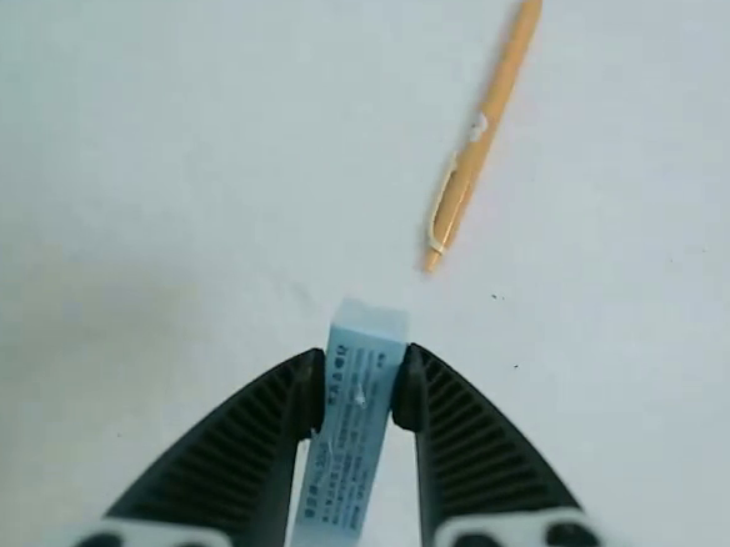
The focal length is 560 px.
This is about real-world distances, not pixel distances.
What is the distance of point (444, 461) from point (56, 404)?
0.792 feet

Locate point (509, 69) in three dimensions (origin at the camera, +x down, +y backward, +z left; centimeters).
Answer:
(-9.7, -26.8, -6.8)

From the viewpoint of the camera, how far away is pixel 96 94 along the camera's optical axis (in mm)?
267

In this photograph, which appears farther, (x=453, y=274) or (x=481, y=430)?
(x=453, y=274)

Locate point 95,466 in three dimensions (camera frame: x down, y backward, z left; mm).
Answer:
(93, -274, 130)

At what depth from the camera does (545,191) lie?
27.4 cm

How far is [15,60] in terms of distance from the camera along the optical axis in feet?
0.870

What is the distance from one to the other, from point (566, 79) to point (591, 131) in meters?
0.028

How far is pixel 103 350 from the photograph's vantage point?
0.893 feet

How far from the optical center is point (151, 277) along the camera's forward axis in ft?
0.891

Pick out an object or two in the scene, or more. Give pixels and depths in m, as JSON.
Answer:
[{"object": "light-blue eraser", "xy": [351, 451], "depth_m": 0.136}, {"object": "orange pen", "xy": [480, 133], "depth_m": 0.269}]

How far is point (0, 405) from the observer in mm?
272

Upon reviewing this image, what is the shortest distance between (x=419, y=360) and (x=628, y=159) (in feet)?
0.665

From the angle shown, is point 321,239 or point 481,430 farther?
point 321,239

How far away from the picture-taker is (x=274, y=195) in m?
0.271

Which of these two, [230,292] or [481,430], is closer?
[481,430]

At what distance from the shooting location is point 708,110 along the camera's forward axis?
27.5 centimetres

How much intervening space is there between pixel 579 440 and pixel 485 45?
198mm
